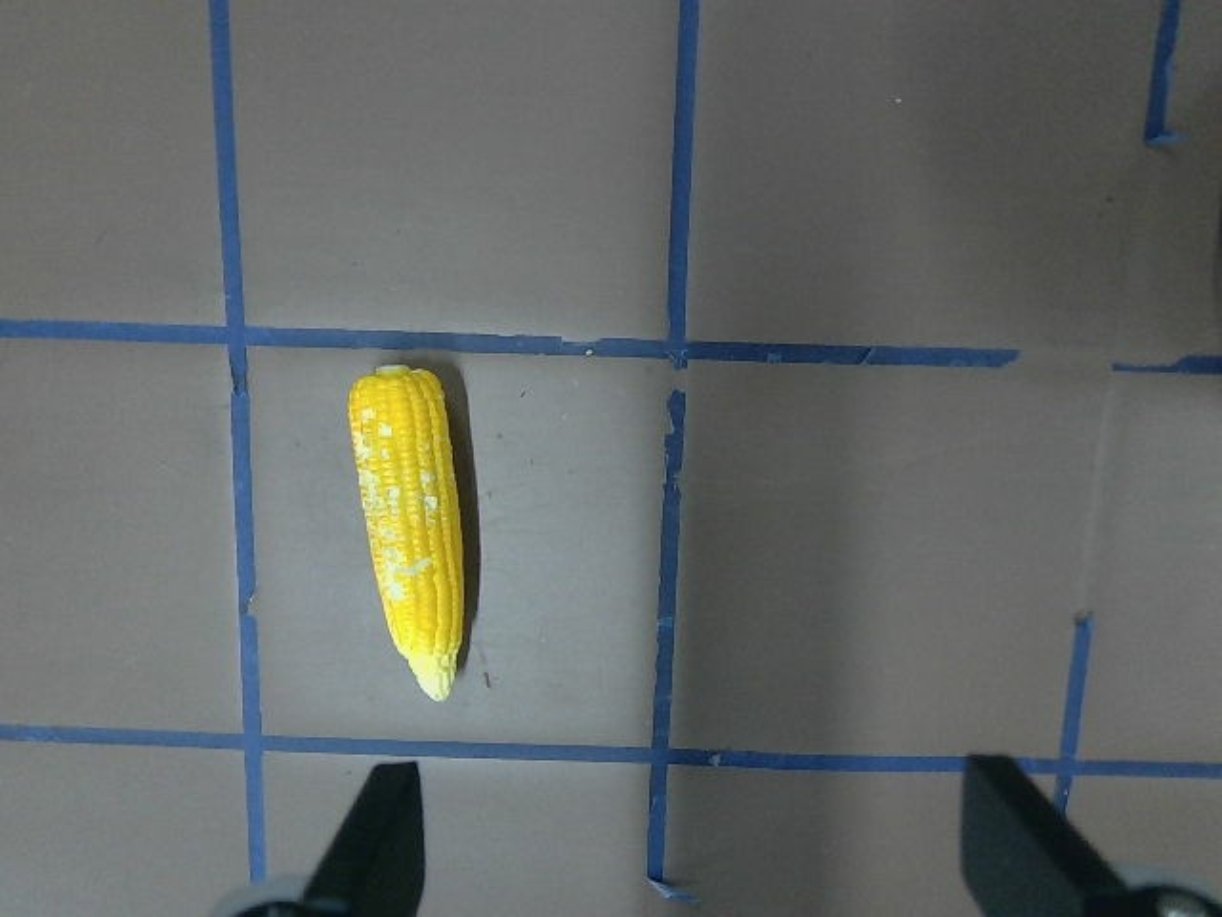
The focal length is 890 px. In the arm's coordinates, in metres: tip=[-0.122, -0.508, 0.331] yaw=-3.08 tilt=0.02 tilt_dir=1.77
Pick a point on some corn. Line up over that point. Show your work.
Corn: at (396, 405)
Spot straight below the gripper: (641, 486)
Error right in the image ≈ -0.122 m
Error up in the image ≈ 0.051 m
Image right, in the arm's axes = (cos(yaw), sin(yaw)) = (cos(-3.08), sin(-3.08)) = (-0.998, -0.062)
Image up, in the arm's axes = (-sin(yaw), cos(yaw)) = (0.062, -0.998)
Move = error right · image right + error up · image up = -0.122 · (-0.998, -0.062) + 0.051 · (0.062, -0.998) = (0.125, -0.043) m
New position = tip + move = (-0.122, -0.508) + (0.125, -0.043) = (0.003, -0.551) m
Length of the move = √(0.125² + (-0.043)²) = 0.132 m
Already lined up (within 0.02 m)? 0.132 ≥ 0.02, so no
